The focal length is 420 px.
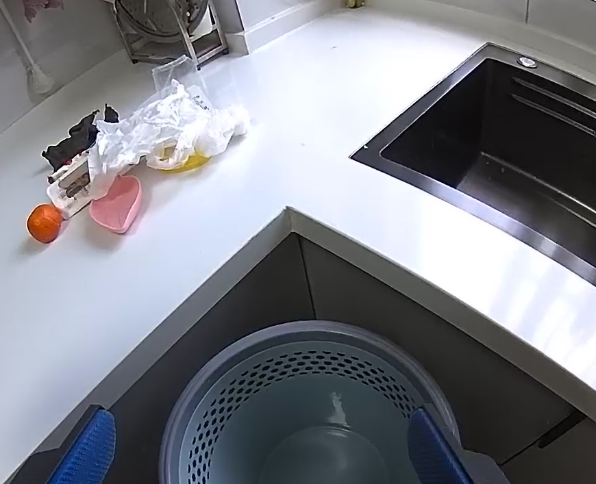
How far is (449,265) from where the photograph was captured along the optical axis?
1.128 feet

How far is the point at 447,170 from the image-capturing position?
632 millimetres

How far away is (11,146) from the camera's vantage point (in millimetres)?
649

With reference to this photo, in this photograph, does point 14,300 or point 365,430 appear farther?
point 365,430

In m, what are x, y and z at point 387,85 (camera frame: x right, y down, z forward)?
(0.128, -0.224, 0.559)

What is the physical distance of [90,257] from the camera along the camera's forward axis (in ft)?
1.357

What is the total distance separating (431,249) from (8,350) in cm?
42.5

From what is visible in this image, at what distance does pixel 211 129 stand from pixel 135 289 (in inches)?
7.84

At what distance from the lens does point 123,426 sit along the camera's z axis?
1.183 feet

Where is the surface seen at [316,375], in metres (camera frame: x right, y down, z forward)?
(0.021, 0.147, 0.450)

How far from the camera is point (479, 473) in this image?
7.6 cm

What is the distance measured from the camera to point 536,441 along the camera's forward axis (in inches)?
15.31

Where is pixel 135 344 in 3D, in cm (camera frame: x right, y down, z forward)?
(-13.9, 8.5, 33.3)

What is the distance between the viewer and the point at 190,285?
1.206ft

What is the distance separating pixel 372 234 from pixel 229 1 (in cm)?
51.8

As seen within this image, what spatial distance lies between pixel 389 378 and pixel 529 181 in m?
0.506

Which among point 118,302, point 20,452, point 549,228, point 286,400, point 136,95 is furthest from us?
point 136,95

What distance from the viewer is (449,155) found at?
61.5 cm

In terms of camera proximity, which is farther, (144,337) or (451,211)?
(451,211)

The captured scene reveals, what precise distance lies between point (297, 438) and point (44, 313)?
1.239 feet

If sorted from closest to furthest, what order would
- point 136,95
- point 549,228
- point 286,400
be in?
1. point 286,400
2. point 549,228
3. point 136,95

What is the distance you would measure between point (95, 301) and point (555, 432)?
48.8 cm

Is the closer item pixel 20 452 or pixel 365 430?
pixel 20 452
